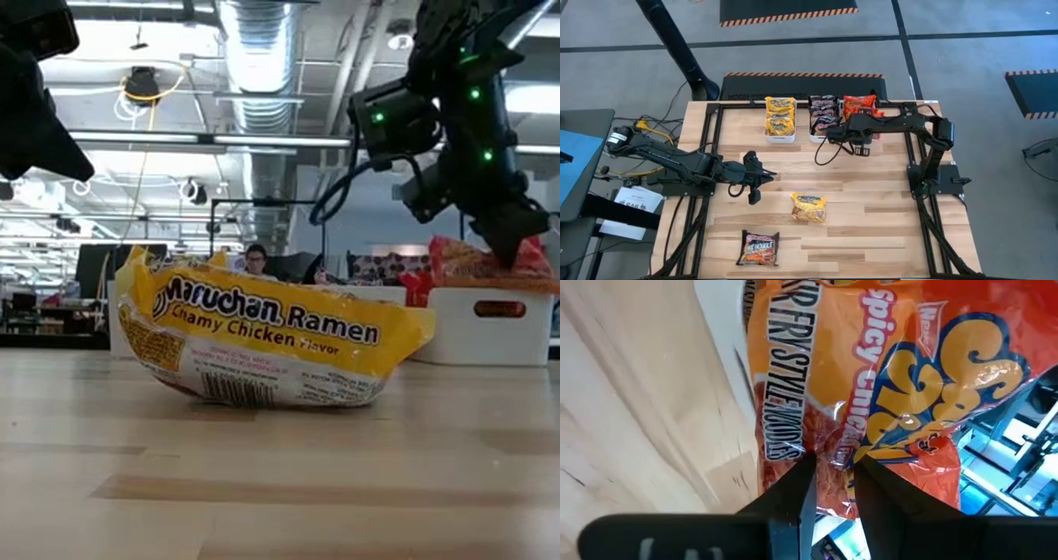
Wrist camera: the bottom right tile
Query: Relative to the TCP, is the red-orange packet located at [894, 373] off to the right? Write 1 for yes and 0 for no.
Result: 1
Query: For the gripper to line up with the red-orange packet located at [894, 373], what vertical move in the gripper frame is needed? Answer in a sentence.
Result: In the wrist camera image, the vertical offset of the red-orange packet located at [894, 373] from the gripper's pointing line is 0.041 m up.
